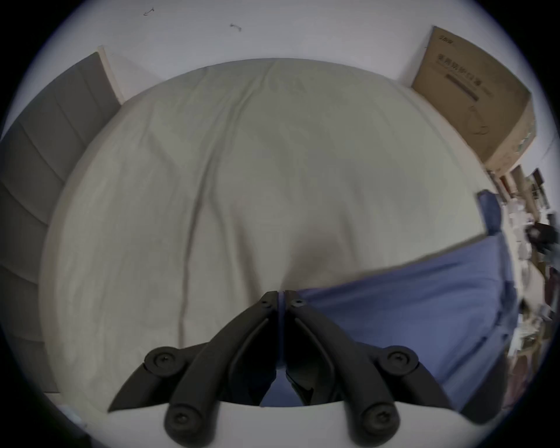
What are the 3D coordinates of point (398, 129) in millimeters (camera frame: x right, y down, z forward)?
(226, -181, 230)

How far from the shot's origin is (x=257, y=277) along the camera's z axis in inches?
4.87

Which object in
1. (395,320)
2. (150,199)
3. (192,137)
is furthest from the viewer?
(192,137)

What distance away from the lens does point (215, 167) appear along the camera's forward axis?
168 millimetres

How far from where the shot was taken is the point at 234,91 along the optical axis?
0.263 metres

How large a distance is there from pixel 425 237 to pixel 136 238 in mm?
318

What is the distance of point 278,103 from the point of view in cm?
23.3

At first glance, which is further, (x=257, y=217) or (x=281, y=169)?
(x=281, y=169)

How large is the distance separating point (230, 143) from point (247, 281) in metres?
0.161

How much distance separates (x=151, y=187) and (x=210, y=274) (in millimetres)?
135

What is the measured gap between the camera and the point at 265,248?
133 millimetres

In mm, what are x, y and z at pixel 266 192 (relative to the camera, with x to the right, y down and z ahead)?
(-13, -31, 155)

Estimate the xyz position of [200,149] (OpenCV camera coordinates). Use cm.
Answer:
(-10.1, -9.5, 18.1)

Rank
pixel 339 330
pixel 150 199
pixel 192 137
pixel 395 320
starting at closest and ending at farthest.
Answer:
pixel 339 330
pixel 395 320
pixel 150 199
pixel 192 137

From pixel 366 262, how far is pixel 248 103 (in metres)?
0.292

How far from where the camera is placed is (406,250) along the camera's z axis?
0.445ft

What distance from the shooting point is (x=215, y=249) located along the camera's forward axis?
131mm

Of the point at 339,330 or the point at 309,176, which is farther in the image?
the point at 309,176

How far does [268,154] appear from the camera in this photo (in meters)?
0.177

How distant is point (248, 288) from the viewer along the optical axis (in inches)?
4.74

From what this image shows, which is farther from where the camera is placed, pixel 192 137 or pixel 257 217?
pixel 192 137

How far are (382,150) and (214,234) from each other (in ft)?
0.788

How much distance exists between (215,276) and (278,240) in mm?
60
